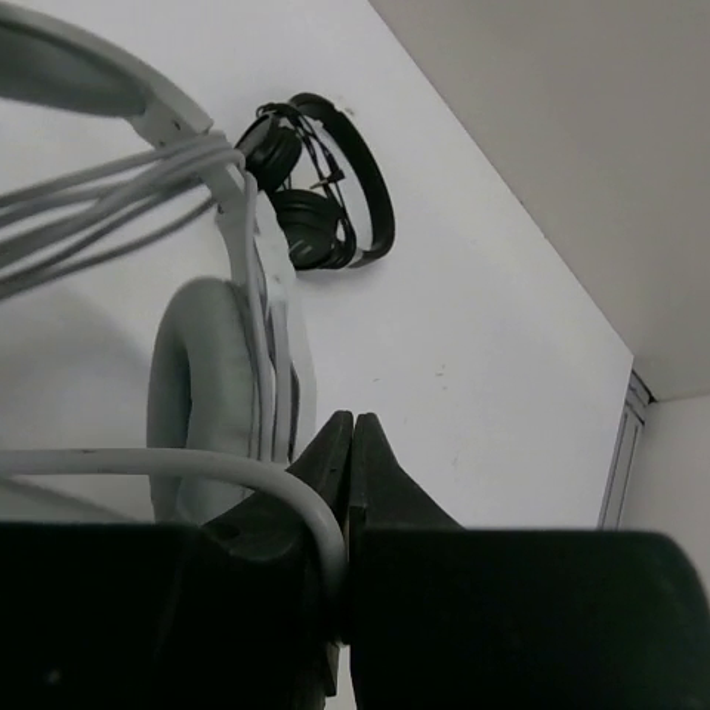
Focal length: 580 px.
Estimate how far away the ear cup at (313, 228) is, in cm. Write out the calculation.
True size ~ 6.1 cm
Edge pixels: (300, 190), (325, 263)
Size in pixels = sqrt((325 - 300)**2 + (263 - 190)**2) = 77 px
Depth = focal length * true size / size in pixels = 580 * 6.1 / 77 = 45.9 cm
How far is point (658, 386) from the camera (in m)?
0.851
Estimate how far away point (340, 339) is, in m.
0.499
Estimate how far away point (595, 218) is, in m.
0.699
